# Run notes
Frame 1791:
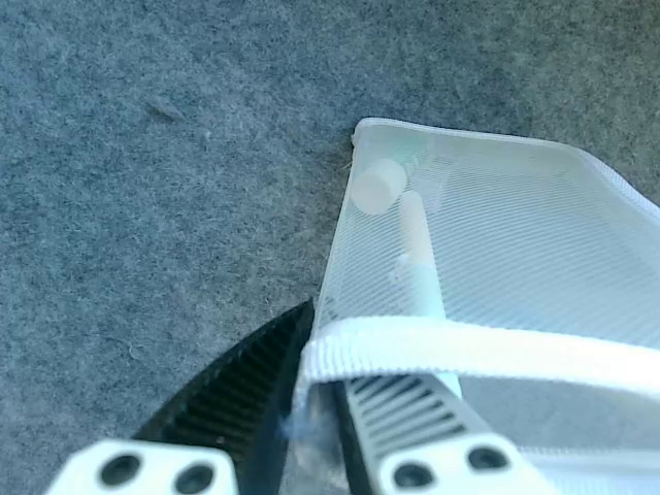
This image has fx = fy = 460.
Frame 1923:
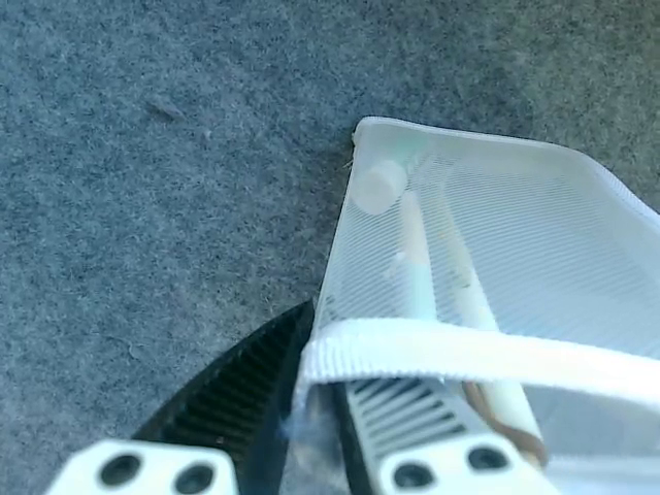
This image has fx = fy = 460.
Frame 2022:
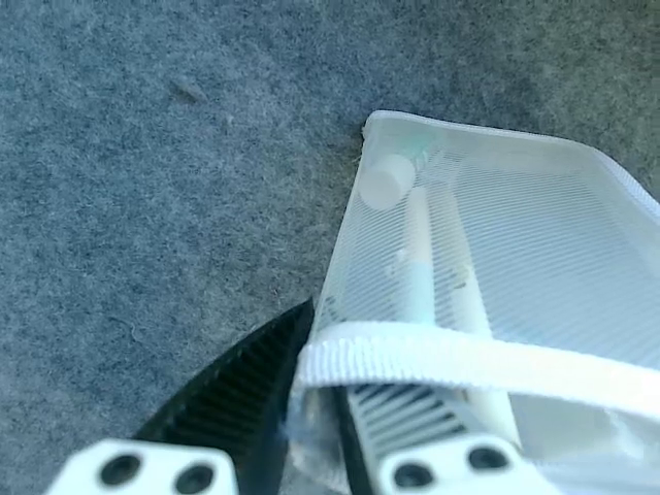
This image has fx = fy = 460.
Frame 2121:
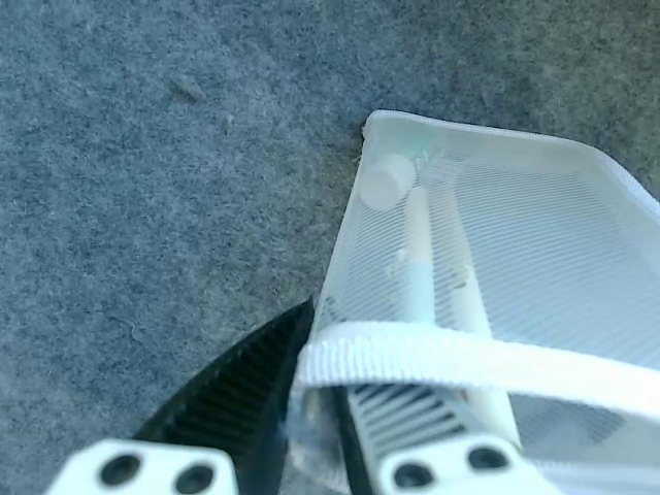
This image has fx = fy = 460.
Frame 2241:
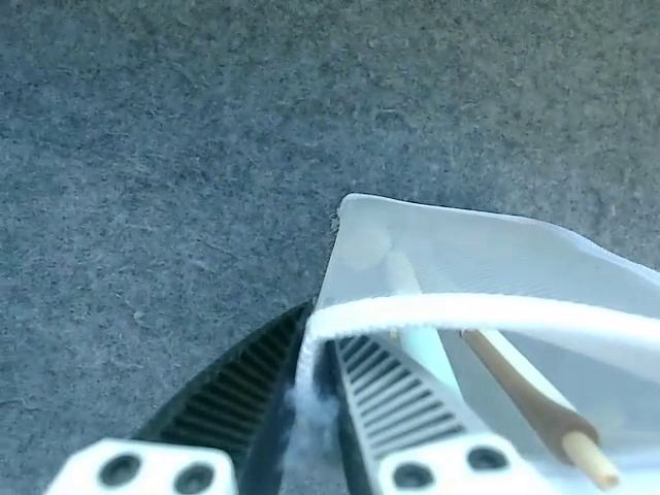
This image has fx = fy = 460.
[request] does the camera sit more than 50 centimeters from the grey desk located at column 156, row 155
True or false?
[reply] False.
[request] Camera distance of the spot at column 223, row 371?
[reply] Roughly 10.3 centimeters from the viewpoint.
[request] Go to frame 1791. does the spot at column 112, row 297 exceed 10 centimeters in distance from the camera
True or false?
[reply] True.
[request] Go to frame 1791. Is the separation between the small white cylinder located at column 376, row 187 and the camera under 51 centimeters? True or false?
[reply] True.
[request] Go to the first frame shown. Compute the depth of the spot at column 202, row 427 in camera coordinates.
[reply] About 8.6 centimeters from the camera.
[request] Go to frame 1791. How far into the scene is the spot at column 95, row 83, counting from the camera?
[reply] Approximately 25.8 centimeters.
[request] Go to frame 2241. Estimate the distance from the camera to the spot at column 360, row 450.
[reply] Maybe 8.2 centimeters.
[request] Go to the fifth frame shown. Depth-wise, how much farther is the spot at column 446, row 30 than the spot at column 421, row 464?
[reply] The spot at column 446, row 30 sits 21.9 centimeters further back.
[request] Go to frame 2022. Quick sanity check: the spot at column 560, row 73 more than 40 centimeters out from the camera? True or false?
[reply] False.
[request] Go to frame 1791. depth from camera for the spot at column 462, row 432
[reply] That's 8.4 centimeters.
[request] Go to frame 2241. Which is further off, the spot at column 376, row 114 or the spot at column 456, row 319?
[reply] The spot at column 376, row 114, I'd say.
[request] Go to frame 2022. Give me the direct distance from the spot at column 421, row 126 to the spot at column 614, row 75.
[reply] approx 13.5 centimeters
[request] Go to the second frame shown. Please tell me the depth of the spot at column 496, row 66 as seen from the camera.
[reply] About 28.9 centimeters from the camera.
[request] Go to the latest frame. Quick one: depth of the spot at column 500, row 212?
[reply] Depth: 29.6 centimeters.
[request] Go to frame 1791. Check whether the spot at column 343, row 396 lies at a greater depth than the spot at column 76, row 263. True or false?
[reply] False.
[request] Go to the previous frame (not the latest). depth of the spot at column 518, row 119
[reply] Approximately 29.0 centimeters.
